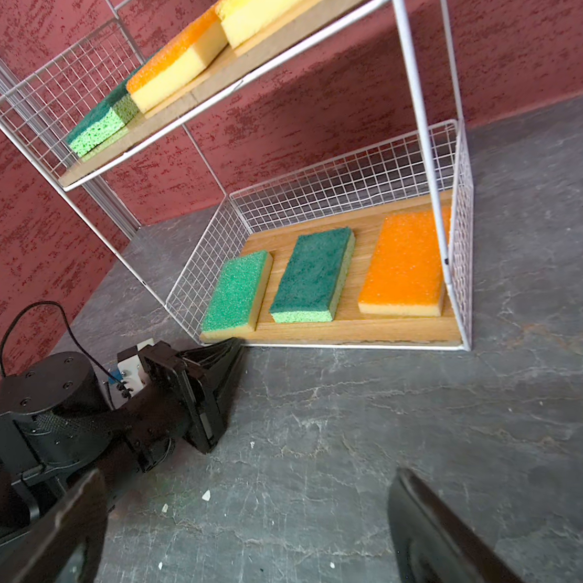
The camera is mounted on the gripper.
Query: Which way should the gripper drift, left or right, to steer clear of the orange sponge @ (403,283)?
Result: Left.
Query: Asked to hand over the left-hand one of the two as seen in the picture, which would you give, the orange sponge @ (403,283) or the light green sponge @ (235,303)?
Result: The light green sponge.
